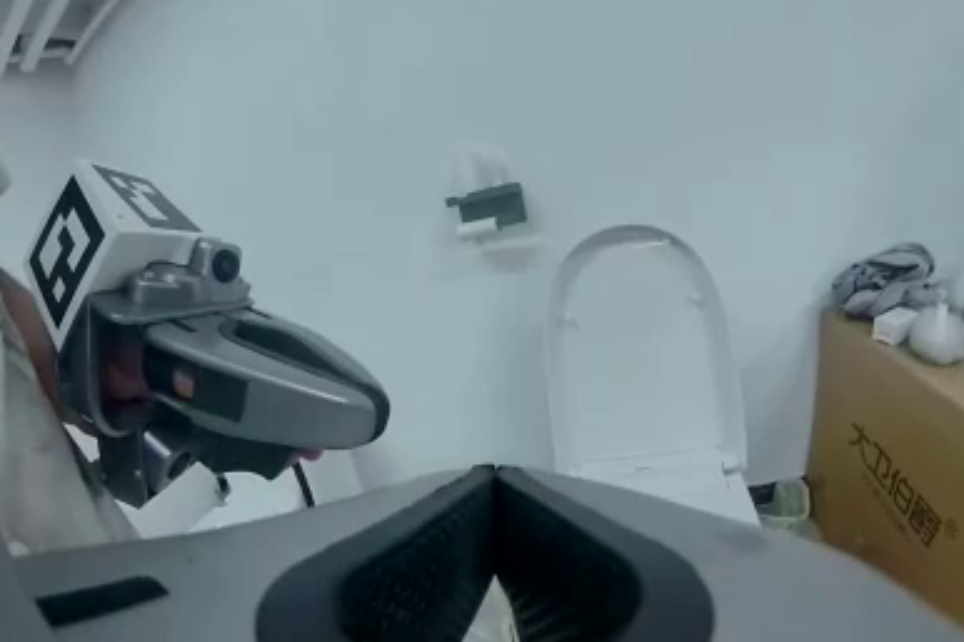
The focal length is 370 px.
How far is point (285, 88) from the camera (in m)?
1.10
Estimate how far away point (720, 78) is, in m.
0.80
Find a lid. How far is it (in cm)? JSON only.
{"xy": [638, 340], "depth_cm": 78.5}
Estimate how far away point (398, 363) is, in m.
1.24
